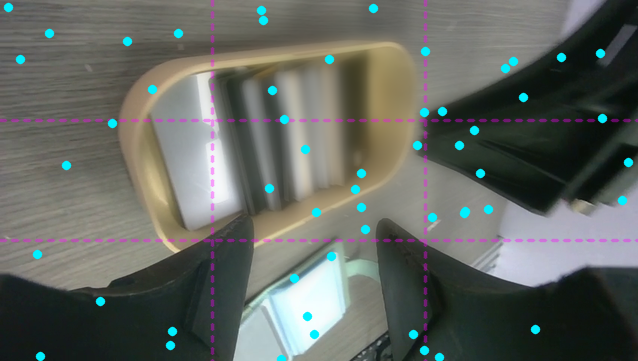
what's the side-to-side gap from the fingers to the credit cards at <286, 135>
0.017 m to the left
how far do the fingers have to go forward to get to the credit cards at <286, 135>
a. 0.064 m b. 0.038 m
a
